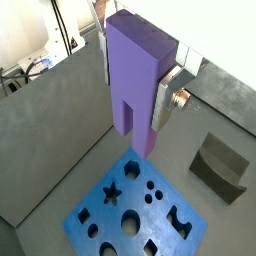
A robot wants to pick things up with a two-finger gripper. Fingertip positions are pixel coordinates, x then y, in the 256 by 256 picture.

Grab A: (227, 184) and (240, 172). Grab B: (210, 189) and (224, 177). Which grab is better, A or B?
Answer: B

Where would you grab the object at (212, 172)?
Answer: [[217, 194], [225, 176]]

